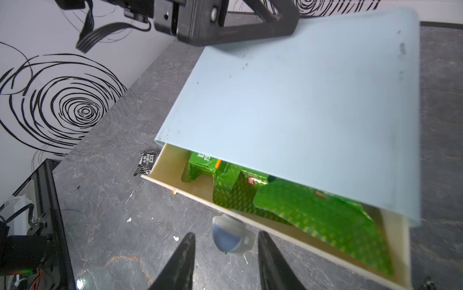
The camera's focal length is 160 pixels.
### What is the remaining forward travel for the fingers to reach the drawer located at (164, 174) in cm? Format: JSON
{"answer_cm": 7}

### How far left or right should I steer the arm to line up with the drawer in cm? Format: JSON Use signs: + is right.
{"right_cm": -6}

